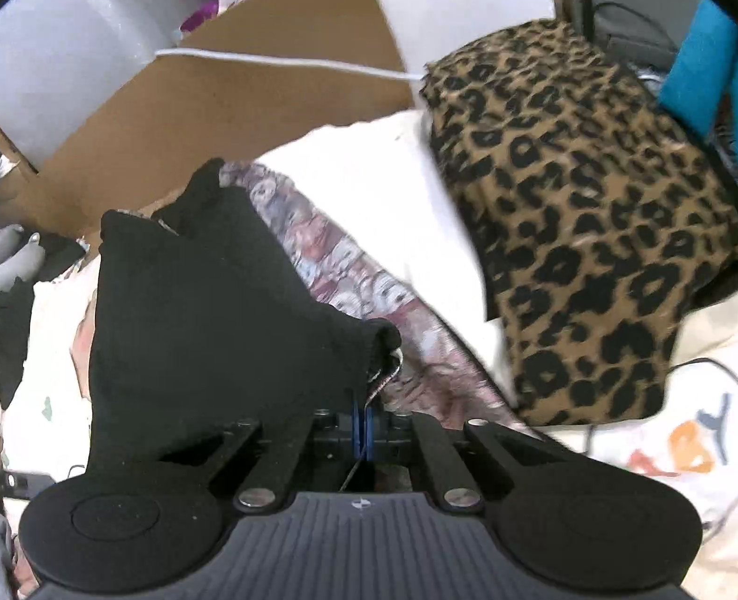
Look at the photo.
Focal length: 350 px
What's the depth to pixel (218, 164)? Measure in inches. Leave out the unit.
15.9
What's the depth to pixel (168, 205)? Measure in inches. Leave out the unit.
16.3
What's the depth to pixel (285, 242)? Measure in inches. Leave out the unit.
12.0
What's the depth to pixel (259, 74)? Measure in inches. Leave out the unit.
13.8
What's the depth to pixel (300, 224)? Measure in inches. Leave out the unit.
12.1
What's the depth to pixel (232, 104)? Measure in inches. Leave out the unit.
15.5
